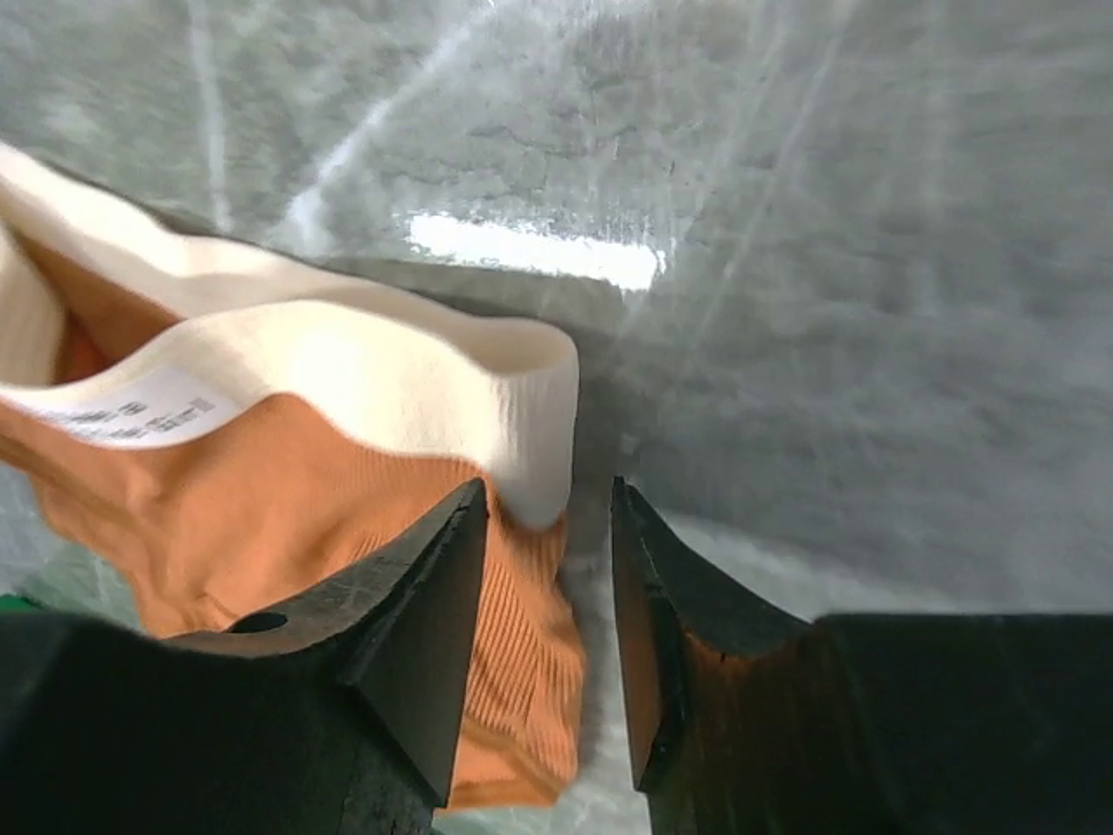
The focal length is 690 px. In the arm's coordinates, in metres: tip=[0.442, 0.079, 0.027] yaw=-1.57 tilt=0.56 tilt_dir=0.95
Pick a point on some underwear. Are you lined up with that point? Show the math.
Underwear: at (259, 487)
Where the gripper would land: (554, 488)
Error right in the image ≈ -0.107 m
Error up in the image ≈ -0.040 m
Image right, in the arm's axes = (cos(yaw), sin(yaw)) = (cos(-1.57), sin(-1.57)) = (0.001, -1.000)
Image up, in the arm's axes = (-sin(yaw), cos(yaw)) = (1.000, 0.001)
Move = error right · image right + error up · image up = -0.107 · (0.001, -1.000) + (-0.040) · (1.000, 0.001) = (-0.040, 0.107) m
New position = tip + move = (0.442, 0.079) + (-0.040, 0.107) = (0.402, 0.186) m
Length of the move = √((-0.040)² + 0.107²) = 0.114 m
Lined up (within 0.02 m)? 0.114 ≥ 0.02, so no
